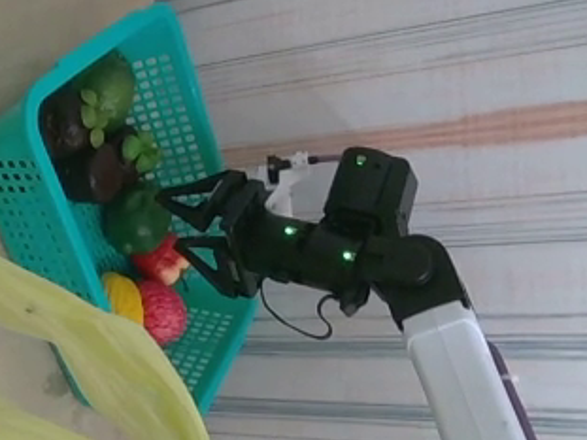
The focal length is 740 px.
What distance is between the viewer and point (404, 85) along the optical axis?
0.830m

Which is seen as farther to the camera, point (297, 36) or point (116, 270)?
point (297, 36)

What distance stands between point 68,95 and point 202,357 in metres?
0.299

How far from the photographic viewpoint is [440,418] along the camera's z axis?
1.811 ft

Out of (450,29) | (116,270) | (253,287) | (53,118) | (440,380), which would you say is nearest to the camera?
(440,380)

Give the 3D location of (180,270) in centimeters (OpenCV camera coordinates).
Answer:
(-12.1, 5.4, 77.4)

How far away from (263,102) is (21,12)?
32.1 centimetres

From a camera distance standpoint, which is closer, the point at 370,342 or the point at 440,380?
the point at 440,380

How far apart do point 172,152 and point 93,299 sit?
0.246m

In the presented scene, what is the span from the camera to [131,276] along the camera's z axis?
0.769 m

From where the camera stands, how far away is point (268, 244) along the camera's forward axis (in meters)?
0.650

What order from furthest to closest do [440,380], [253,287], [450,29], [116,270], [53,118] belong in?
[450,29], [116,270], [253,287], [53,118], [440,380]

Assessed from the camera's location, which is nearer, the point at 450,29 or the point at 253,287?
the point at 253,287

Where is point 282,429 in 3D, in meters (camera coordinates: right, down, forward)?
(-0.014, 0.245, 0.858)

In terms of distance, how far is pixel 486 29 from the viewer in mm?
805

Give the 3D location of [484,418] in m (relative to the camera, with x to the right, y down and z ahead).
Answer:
(0.134, 0.141, 0.538)

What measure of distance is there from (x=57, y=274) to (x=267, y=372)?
36.1 cm

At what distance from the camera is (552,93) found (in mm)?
782

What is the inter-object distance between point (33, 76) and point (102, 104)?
7.0cm

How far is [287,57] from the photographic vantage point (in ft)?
2.870

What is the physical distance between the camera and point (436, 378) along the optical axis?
0.558m

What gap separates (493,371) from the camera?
548 mm

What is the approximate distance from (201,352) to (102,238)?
15.6 cm
